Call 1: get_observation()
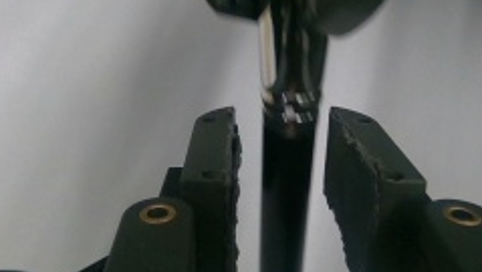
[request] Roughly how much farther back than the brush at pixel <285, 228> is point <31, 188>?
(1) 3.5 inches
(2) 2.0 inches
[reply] (1) 3.5 inches
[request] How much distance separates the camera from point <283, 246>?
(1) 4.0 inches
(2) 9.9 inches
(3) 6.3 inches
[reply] (1) 4.0 inches
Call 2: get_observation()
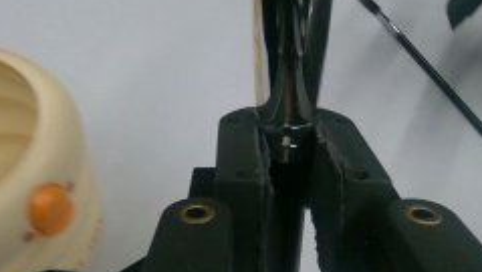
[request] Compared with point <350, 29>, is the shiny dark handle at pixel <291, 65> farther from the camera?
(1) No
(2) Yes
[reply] (1) No
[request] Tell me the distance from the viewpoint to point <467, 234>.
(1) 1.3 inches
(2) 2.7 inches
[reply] (2) 2.7 inches
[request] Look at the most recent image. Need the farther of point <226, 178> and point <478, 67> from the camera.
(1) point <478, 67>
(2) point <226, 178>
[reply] (1) point <478, 67>
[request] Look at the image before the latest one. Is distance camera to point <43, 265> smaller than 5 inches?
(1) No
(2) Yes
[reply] (1) No
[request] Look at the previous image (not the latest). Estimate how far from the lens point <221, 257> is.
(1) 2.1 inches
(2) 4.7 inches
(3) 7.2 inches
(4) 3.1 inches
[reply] (4) 3.1 inches
